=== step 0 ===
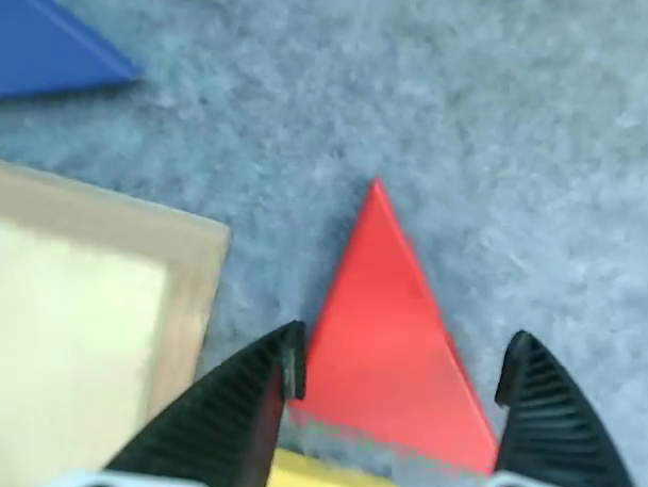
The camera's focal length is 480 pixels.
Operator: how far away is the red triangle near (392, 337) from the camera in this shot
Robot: 11.9 centimetres
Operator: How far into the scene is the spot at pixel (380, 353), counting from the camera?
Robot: 12.1 centimetres
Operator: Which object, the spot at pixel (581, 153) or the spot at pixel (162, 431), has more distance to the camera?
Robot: the spot at pixel (581, 153)
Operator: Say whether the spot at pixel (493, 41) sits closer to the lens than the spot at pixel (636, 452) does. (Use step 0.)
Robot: yes
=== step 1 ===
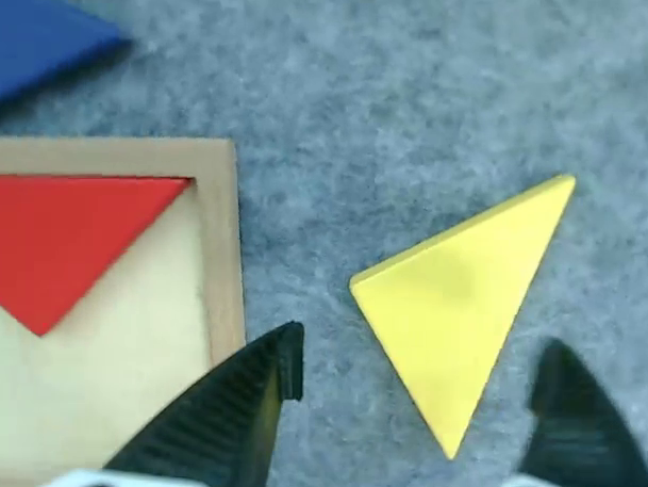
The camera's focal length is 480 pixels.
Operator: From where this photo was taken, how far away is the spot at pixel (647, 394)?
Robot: 15.0 centimetres
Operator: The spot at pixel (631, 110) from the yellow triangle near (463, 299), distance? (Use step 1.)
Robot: 6.8 centimetres
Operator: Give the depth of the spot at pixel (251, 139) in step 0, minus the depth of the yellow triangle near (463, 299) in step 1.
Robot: -2.6 centimetres
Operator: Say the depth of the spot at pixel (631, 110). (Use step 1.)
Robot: 12.7 centimetres
